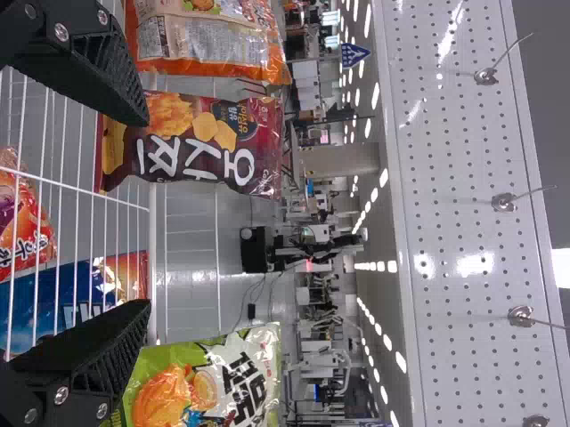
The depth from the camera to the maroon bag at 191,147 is 42.9 centimetres.
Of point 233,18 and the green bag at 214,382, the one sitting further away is point 233,18.
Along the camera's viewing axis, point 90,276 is 43.2 centimetres out.
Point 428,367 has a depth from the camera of 43.9 centimetres.
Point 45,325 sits 40.8 centimetres from the camera.
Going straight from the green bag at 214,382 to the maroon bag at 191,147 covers 28.5 centimetres.
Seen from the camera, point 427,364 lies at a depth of 44.0 centimetres.
